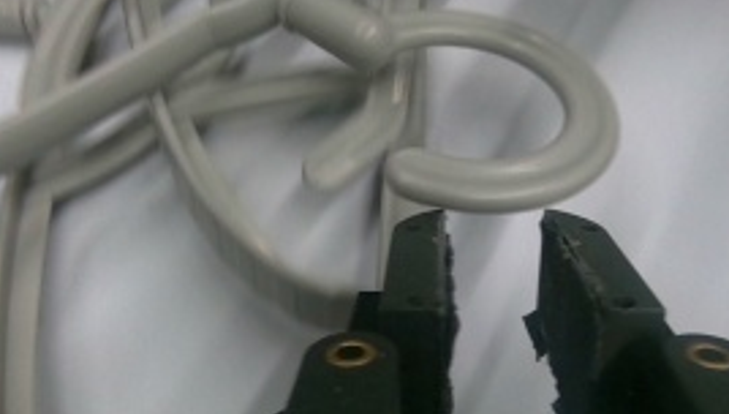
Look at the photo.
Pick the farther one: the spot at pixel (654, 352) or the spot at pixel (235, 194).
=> That's the spot at pixel (235, 194).
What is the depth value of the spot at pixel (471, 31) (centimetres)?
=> Its depth is about 14.0 centimeters.
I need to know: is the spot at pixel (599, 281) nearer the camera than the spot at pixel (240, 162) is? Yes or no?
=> yes
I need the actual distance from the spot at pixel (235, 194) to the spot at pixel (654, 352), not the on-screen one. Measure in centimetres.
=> 11.4 centimeters or so.
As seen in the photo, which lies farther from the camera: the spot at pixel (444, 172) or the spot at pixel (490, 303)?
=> That would be the spot at pixel (490, 303).
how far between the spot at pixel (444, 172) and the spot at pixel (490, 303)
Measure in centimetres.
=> roughly 5.3 centimeters
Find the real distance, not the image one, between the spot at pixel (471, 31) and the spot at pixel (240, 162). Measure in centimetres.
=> About 6.9 centimeters.
